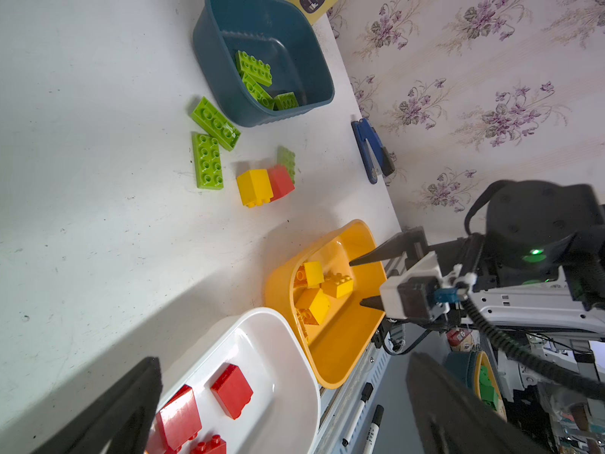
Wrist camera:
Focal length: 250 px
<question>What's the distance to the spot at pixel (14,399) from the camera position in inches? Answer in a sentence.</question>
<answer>The camera depth at the spot at pixel (14,399) is 6.6 in.</answer>
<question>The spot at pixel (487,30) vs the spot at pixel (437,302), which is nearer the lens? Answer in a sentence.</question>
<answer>Of the two, the spot at pixel (487,30) and the spot at pixel (437,302), the one nearest the camera is the spot at pixel (437,302).</answer>
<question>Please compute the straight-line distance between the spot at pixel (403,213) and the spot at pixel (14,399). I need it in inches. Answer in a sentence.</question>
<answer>The direct distance between the spot at pixel (403,213) and the spot at pixel (14,399) works out to 33.9 in.</answer>
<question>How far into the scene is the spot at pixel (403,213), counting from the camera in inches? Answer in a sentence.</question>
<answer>The camera sees the spot at pixel (403,213) at a depth of 32.9 in.</answer>
